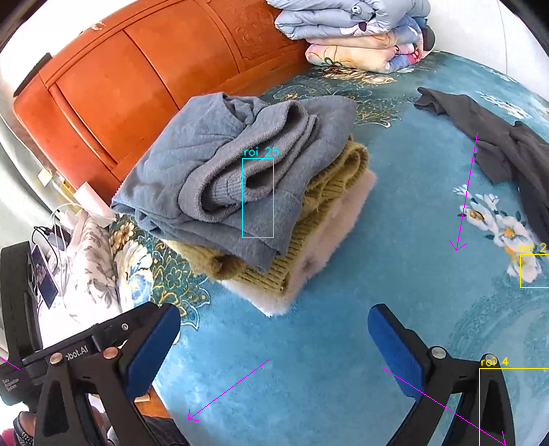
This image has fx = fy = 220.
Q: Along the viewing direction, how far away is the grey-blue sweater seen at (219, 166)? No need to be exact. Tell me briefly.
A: Estimated at 14 centimetres.
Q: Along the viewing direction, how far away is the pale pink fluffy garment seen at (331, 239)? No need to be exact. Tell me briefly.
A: It's roughly 22 centimetres from the lens.
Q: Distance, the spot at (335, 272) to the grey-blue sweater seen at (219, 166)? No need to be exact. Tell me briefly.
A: Somewhere around 18 centimetres.
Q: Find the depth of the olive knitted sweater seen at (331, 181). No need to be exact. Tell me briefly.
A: Depth: 18 centimetres.
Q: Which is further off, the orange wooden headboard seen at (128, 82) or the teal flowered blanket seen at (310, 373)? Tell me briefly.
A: the orange wooden headboard
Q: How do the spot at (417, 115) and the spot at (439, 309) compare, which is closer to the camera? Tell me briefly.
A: The spot at (439, 309) is closer to the camera.
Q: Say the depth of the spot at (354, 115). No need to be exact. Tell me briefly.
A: Roughly 20 centimetres.
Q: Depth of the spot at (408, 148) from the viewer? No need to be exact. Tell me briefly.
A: About 34 centimetres.
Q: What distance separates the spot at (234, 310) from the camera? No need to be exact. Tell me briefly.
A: Close to 27 centimetres.
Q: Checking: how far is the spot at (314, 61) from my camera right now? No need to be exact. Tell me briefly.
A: Depth: 76 centimetres.
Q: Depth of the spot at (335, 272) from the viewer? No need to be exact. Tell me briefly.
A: It's about 25 centimetres away.
